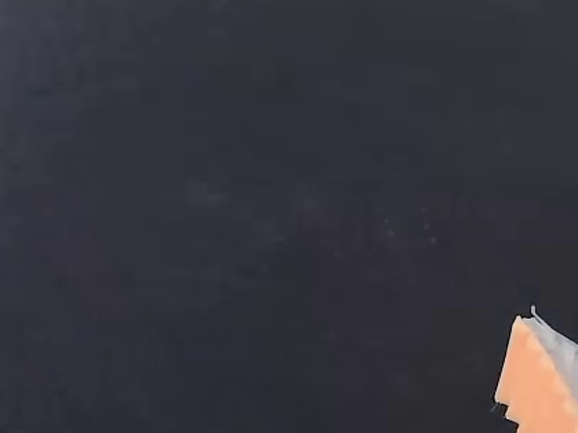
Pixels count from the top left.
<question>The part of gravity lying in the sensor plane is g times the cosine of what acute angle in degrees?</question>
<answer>55</answer>
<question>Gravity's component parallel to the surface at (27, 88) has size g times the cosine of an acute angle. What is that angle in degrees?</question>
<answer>89</answer>
